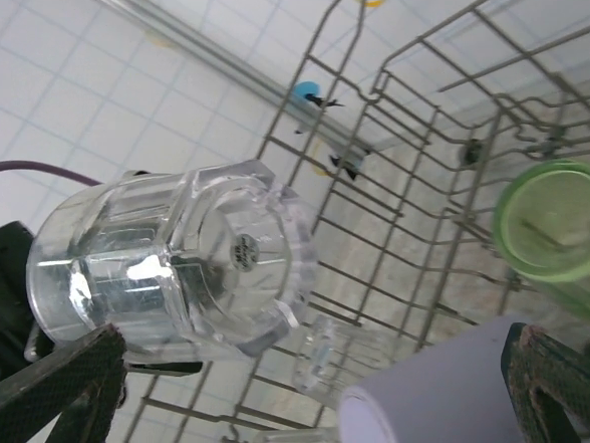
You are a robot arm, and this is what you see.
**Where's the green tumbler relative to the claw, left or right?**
Right

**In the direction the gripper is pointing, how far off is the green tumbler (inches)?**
4.1 inches

